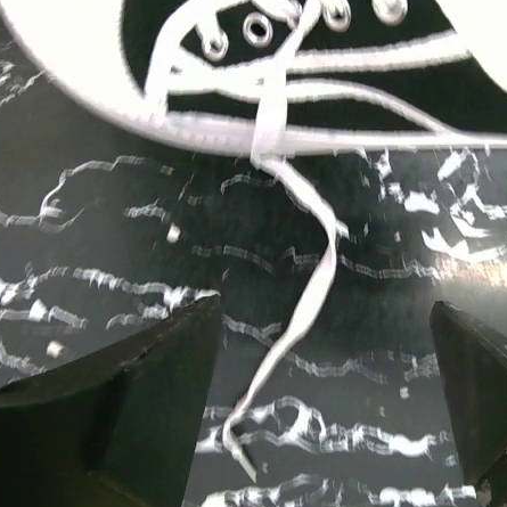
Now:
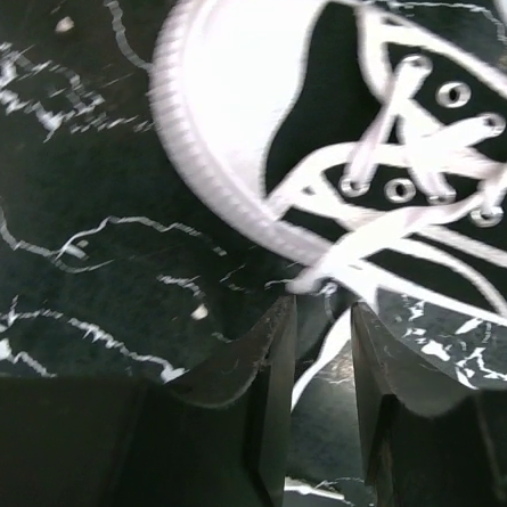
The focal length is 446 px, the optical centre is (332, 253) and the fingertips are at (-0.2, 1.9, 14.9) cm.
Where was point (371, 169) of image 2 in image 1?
[218, 18]
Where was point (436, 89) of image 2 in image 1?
out of view
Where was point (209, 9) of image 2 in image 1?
out of view
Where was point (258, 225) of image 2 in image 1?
[155, 126]
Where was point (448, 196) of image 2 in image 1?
[297, 12]
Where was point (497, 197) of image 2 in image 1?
out of view
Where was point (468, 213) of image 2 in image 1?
[320, 20]
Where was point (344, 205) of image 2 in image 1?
[217, 71]
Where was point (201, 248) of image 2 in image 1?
[149, 173]
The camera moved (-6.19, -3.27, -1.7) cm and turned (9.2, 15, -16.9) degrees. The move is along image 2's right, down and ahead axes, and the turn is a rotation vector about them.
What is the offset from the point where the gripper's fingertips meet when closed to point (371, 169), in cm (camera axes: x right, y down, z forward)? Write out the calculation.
In image 1: (218, 18)
Lens distortion: small
Without the rotation = (218, 18) rotated by (-9.2, -15, 16.9) degrees = (165, 48)
Parallax in x = 165 - 371 = -206 px
Pixels from centre = 165 - 332 = -167 px
Depth = (focal length × move right - pixels from centre × move ahead) / parallax = (446 × (-6.19) - (-167) × (-1.7)) / (-206) = (-2760.74 - 283.9) / (-206) = -3044.64 / (-206) = 14.8 cm
Right of the camera = (x - centre x) × depth / focal length = (371 - 332) × 14.8 / 446 = 1.3 cm
Down from the camera = (y - centre y) × depth / focal length = (169 - 253) × 14.8 / 446 = -2.8 cm
From the fingertips = (right, down, depth) - fingertips = (1.3, -2.8, 14.8) - (-0.2, 1.9, 14.9) = (1.5, -4.7, -0.1) cm
Between the fingers? no
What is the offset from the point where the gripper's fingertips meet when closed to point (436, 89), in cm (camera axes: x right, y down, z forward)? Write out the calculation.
In image 1: out of view, so can't triangulate
Depth ≈ 14.1 cm
Right of the camera = (x - centre x) × depth / focal length = (436 - 332) × 14.1 / 446 = 3.3 cm
Down from the camera = (y - centre y) × depth / focal length = (89 - 253) × 14.1 / 446 = -5.2 cm
From the fingertips = (right, down, depth) - fingertips = (3.3, -5.2, 14.1) - (-0.2, 1.9, 14.9) = (3.5, -7.1, -0.8) cm
Between the fingers? no
